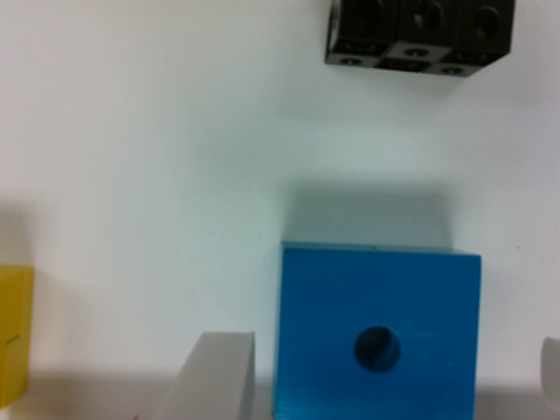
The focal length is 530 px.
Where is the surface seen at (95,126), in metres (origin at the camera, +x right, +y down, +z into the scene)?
(-0.073, -0.032, 0.212)

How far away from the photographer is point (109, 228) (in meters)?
0.21

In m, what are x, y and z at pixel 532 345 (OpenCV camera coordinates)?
(0.102, 0.056, 0.220)

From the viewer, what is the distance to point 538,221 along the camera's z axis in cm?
21.8

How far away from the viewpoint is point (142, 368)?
216 mm

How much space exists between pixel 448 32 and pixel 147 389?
17.4cm

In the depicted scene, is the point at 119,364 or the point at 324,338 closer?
the point at 324,338

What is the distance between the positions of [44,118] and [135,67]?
4.1 cm

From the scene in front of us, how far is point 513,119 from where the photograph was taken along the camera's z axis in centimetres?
21.6

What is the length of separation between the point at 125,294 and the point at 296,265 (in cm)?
7.5

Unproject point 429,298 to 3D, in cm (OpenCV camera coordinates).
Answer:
(5.2, 3.1, 18.8)

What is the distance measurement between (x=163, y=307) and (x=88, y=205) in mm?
50

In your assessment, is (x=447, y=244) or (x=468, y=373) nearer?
(x=468, y=373)

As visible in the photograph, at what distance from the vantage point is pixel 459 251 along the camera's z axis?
217mm

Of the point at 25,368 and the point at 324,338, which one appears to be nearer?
the point at 324,338

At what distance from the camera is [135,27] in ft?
0.69

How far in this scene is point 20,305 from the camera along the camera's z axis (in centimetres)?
20.4

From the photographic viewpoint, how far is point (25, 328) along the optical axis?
0.21 metres

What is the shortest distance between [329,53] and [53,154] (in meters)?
0.11

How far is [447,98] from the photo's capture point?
21.5 centimetres

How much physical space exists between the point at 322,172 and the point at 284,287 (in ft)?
0.17
